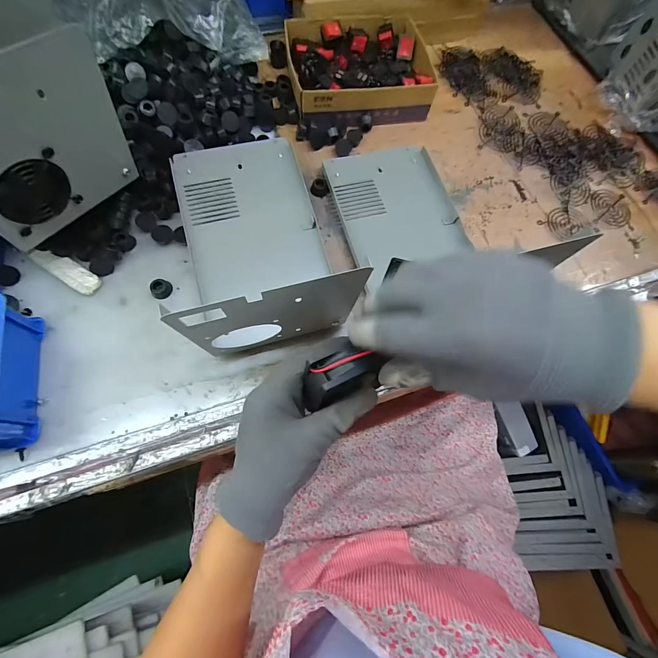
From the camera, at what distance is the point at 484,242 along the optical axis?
18.32 inches

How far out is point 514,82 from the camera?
1.845ft

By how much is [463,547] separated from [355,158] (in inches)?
20.50

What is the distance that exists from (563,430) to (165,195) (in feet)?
2.726

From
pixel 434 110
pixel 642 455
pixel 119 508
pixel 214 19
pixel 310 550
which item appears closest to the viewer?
pixel 310 550

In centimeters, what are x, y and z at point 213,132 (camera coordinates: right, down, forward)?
(-15.7, -26.6, 45.4)

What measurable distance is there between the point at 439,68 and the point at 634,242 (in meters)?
0.410

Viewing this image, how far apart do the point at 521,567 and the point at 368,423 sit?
25.5 cm

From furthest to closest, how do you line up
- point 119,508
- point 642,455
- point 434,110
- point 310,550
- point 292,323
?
point 119,508, point 642,455, point 434,110, point 310,550, point 292,323

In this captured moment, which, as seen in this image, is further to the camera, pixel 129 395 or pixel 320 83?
pixel 320 83

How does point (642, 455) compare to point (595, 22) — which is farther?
point (642, 455)

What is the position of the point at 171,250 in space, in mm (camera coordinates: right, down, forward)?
(-204, -101, 431)

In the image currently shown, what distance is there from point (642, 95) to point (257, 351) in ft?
2.235

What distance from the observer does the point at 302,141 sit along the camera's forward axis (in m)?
0.503

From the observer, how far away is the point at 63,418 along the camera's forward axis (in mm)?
356

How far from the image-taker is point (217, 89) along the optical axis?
0.462m

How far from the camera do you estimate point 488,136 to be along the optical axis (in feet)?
1.717

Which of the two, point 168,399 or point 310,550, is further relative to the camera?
point 310,550

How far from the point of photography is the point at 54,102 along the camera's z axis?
0.288 m

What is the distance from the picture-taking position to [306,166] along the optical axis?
1.582 feet

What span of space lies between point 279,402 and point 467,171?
0.463 m

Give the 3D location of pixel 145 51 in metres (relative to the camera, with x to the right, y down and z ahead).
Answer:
(-0.252, -0.380, 0.457)

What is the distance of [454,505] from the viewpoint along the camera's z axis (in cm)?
43.8
